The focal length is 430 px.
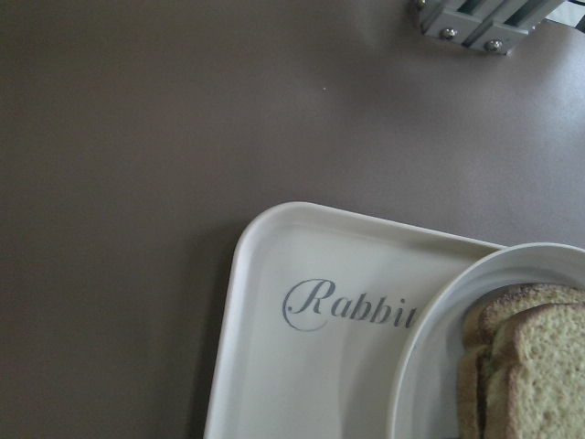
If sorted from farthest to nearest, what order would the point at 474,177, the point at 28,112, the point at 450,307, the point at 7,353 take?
the point at 474,177 → the point at 450,307 → the point at 28,112 → the point at 7,353

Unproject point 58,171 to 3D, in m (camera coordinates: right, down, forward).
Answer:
(-0.108, -0.023, 0.195)

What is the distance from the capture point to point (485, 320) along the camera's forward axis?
21.5cm

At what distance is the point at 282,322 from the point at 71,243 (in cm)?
10.3

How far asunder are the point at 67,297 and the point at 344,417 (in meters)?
0.14

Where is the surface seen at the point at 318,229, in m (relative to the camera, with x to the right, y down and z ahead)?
(0.013, 0.004, 0.221)

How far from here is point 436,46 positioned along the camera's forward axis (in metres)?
0.27

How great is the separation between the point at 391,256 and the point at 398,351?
0.05 meters

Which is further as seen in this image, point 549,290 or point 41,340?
point 549,290

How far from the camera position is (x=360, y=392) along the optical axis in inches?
8.28

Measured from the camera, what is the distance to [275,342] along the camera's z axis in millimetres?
203

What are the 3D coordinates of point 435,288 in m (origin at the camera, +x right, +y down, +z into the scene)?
(0.078, 0.036, 0.233)

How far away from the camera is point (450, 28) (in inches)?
10.47

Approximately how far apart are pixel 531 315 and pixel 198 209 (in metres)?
0.17

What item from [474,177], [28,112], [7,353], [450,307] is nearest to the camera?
[7,353]

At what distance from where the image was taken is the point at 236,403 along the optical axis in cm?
19.3

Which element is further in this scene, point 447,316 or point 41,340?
point 447,316

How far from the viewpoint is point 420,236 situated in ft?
0.75

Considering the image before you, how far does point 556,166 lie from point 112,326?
0.909 ft

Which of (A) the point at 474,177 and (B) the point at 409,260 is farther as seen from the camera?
(A) the point at 474,177

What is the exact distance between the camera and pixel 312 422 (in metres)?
0.20

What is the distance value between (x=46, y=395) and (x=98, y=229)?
73 millimetres

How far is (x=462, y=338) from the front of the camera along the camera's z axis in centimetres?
22.5
